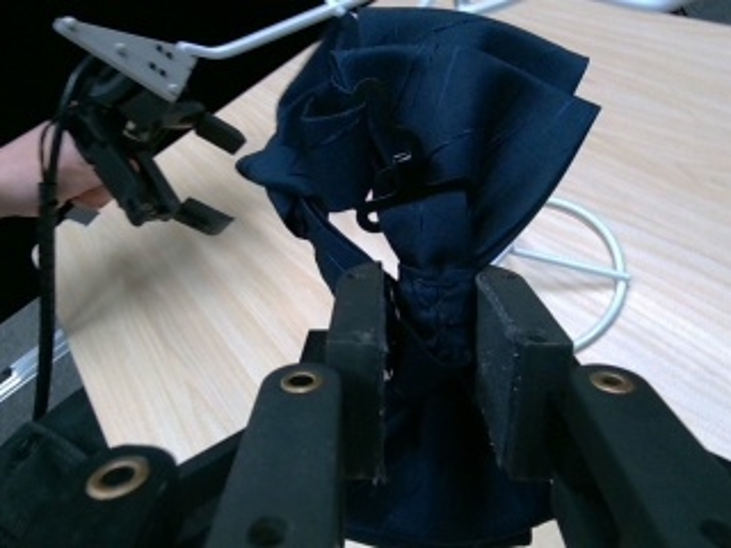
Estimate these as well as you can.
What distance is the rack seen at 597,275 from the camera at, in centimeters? That's 31.1 centimeters.
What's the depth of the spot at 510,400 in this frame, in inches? Around 2.8 inches.
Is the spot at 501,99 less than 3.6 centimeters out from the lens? No.
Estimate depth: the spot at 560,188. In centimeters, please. 36.5 centimeters or so.
